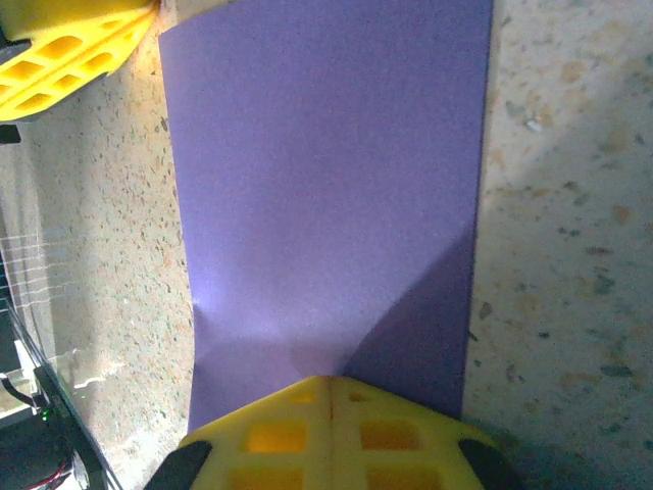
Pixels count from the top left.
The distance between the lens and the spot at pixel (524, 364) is 6 cm.
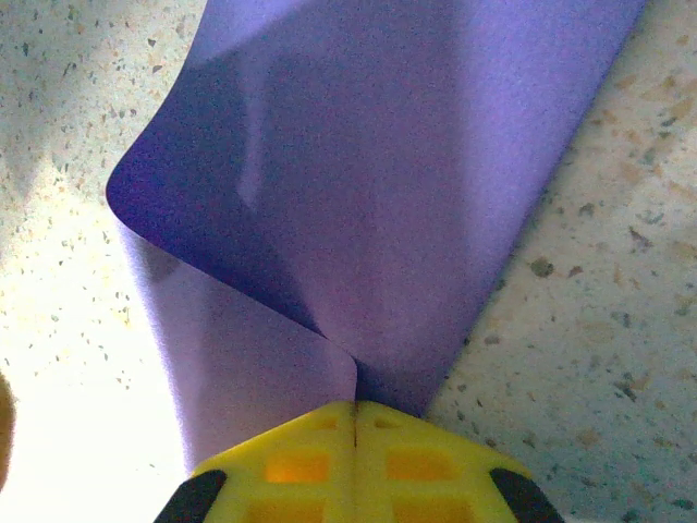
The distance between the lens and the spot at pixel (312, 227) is 10 cm.
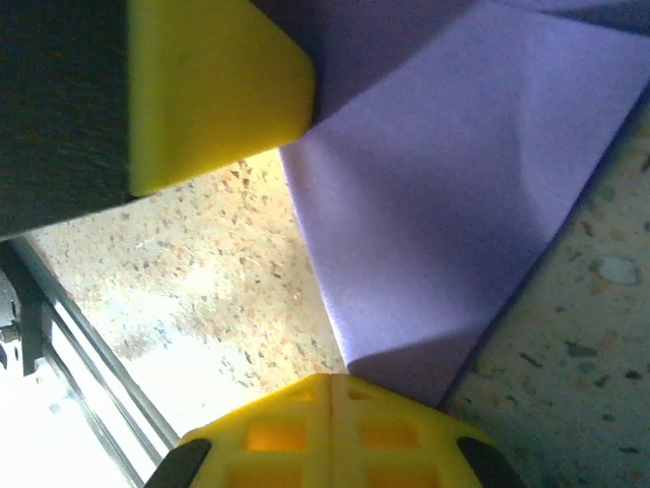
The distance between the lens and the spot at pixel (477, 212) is 7 cm.
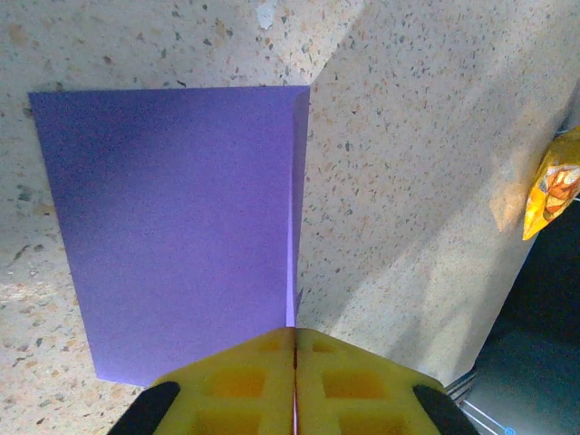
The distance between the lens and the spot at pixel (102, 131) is 9 cm.
